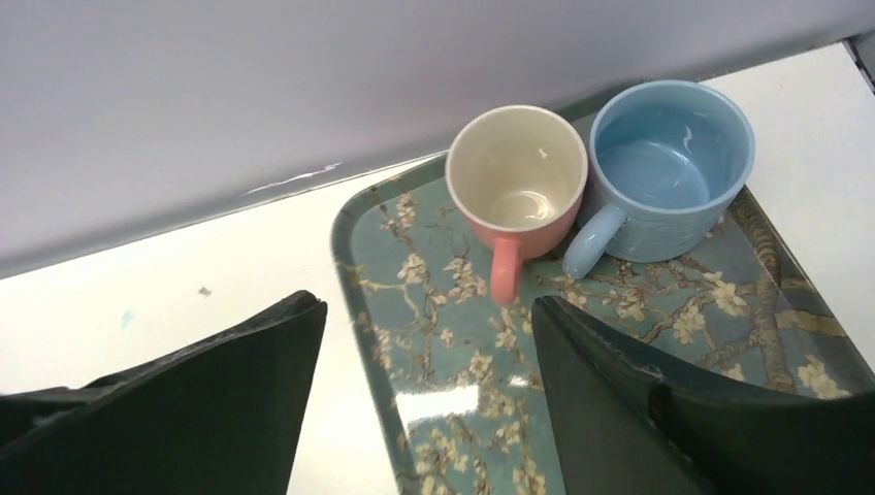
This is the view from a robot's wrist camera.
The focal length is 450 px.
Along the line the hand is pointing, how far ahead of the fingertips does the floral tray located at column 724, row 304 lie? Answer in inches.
3.3 in.

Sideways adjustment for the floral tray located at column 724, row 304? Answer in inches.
8.1 in to the right.

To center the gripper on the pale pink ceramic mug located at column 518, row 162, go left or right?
Right.

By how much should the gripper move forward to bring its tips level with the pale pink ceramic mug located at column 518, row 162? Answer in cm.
16.2 cm.

